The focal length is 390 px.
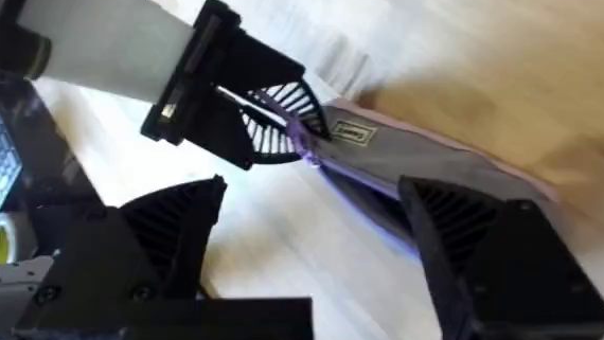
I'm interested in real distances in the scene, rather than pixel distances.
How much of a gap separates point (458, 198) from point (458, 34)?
22.3 cm

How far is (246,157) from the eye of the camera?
28.7 cm

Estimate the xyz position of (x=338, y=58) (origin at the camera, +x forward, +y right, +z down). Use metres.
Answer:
(0.386, 0.037, -0.112)

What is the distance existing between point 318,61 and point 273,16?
83mm

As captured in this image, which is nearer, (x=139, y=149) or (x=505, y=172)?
(x=505, y=172)

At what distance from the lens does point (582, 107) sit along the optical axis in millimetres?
278

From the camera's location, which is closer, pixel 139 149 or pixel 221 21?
pixel 221 21

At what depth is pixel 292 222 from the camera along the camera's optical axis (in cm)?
41.8

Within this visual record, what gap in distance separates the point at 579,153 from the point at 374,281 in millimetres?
199

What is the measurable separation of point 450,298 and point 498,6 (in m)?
0.277

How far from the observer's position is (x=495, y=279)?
110 millimetres

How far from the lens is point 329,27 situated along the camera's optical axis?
391mm

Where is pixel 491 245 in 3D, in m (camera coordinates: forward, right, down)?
(0.123, 0.060, 0.024)

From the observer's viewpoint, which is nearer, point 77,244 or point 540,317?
point 540,317

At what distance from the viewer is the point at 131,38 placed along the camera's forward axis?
0.205 m

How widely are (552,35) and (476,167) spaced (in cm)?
11.8

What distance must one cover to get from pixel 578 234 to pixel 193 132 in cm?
28.9

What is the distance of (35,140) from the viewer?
701mm

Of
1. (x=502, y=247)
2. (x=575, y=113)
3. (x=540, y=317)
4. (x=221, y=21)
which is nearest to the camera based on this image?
(x=540, y=317)

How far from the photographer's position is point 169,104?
0.831 feet

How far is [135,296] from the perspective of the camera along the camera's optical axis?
0.110m

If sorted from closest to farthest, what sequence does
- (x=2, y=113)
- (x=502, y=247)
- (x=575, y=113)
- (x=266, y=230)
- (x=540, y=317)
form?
(x=540, y=317) → (x=502, y=247) → (x=575, y=113) → (x=266, y=230) → (x=2, y=113)

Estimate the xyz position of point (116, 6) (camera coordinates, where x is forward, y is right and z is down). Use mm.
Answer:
(189, -91, -80)
